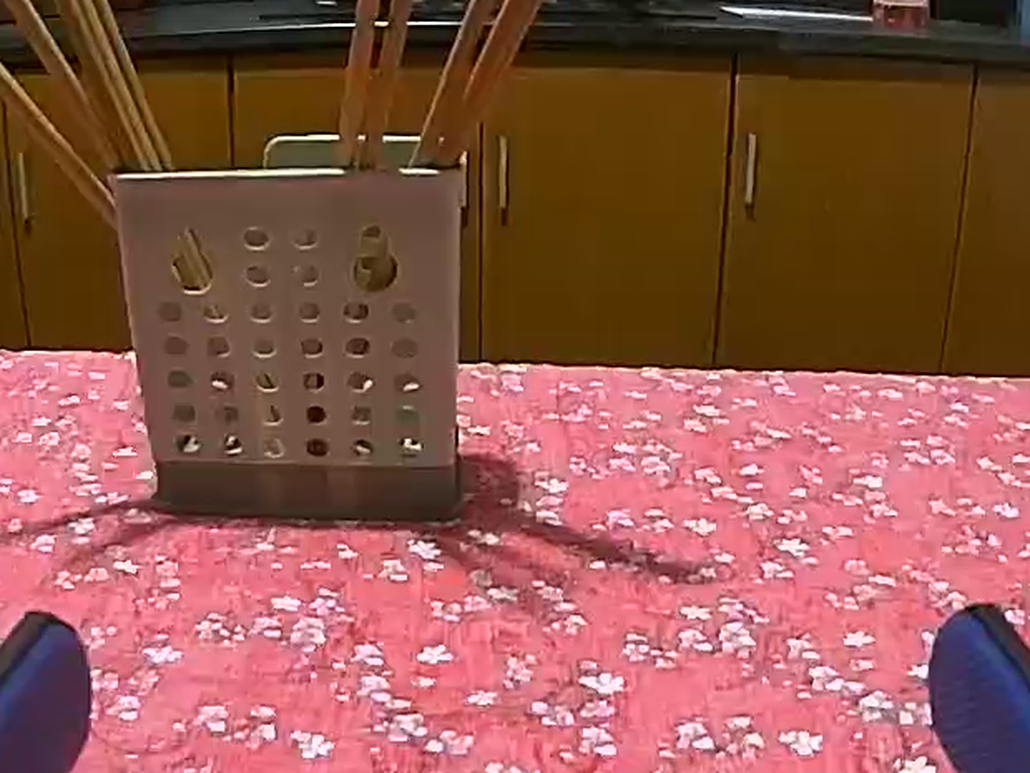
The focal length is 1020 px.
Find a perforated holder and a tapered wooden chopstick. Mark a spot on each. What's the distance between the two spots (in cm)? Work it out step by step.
Perforated holder: pixel (299, 376), depth ~ 39.0 cm
Tapered wooden chopstick: pixel (447, 92), depth ~ 34.7 cm
Gap across the image ~ 11.6 cm
Depth gap = 39.0 - 34.7 = 4.3 cm
Straight-line distance = sqrt(gap across the image**2 + depth gap**2) = sqrt(11.6**2 + 4.3**2) = 12.4 cm
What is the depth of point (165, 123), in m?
1.479
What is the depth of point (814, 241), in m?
1.599
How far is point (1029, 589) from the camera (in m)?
0.360
